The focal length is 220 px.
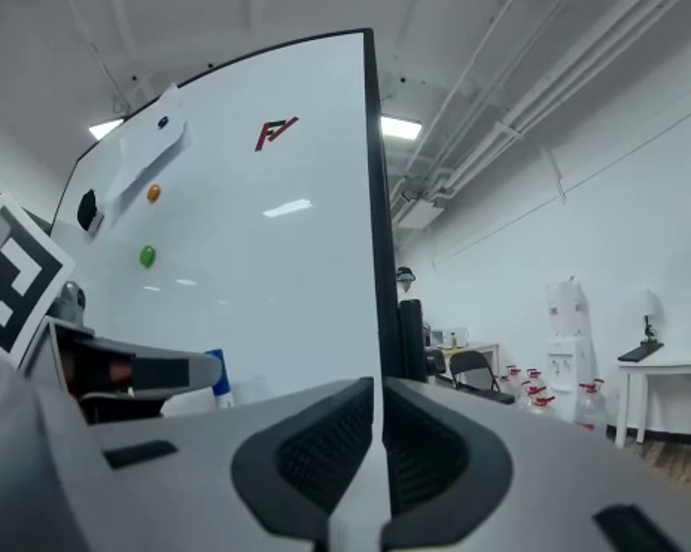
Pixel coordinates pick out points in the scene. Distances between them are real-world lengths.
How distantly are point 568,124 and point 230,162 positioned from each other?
9.658 feet

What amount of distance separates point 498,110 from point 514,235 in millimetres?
1609

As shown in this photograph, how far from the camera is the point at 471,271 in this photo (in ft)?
9.958

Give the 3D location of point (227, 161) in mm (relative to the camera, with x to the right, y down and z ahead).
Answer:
(-184, -171, 305)

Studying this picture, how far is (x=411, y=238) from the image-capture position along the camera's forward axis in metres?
4.883

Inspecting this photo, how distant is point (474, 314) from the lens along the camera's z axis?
2910 mm

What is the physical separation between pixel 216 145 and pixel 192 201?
0.355 feet

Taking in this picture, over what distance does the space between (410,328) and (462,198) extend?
12.521 ft

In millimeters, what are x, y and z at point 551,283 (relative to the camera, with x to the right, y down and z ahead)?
(2052, 95, 1712)

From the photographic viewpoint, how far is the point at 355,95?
287 mm

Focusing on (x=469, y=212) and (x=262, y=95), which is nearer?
(x=262, y=95)

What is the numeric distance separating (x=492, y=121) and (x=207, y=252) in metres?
3.347

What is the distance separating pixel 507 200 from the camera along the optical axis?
7.668 feet

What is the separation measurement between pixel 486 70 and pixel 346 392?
3.138 meters

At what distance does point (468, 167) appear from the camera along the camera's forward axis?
2.330 m

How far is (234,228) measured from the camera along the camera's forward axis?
0.887ft

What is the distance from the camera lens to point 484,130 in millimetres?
2255

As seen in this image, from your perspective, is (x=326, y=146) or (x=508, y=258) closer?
(x=326, y=146)

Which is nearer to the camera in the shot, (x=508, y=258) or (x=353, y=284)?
(x=353, y=284)

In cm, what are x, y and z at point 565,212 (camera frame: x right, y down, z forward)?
(212.9, -62.3, 154.5)

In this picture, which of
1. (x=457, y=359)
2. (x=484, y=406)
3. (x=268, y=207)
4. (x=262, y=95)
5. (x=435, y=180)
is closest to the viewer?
(x=484, y=406)

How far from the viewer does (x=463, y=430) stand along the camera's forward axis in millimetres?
56

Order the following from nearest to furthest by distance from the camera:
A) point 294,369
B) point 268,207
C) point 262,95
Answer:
point 294,369 < point 268,207 < point 262,95
